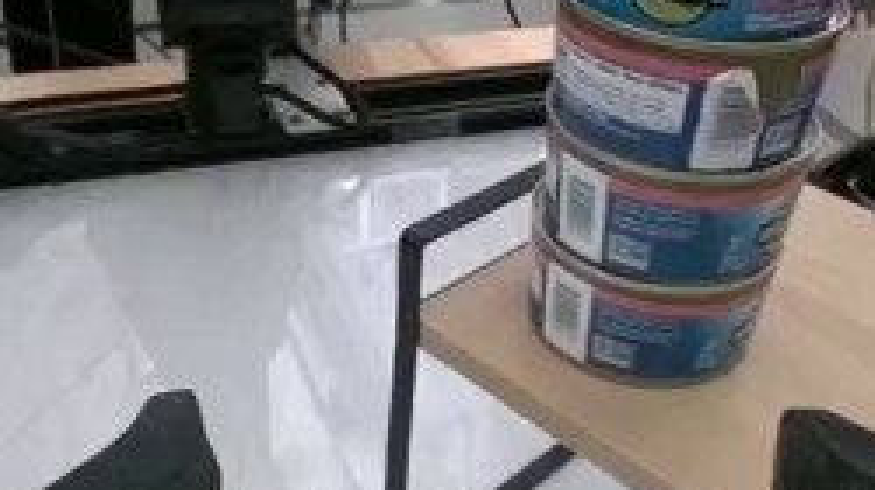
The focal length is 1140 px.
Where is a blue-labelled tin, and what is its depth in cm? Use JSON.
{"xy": [691, 106], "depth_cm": 32.6}
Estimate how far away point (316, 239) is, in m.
0.736
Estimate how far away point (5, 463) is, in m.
0.560
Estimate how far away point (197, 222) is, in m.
0.748
